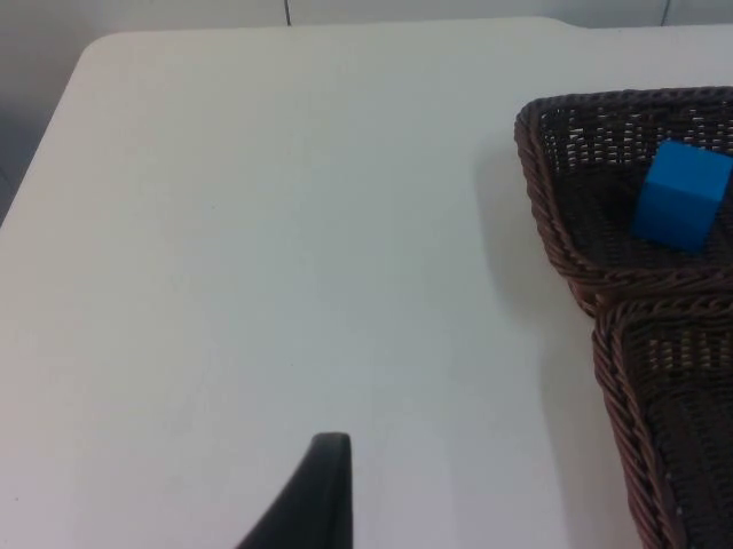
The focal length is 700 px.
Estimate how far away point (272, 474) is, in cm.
41.8
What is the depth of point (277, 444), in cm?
43.0
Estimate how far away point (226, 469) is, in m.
0.421
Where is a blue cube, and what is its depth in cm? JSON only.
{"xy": [683, 195], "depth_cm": 46.5}
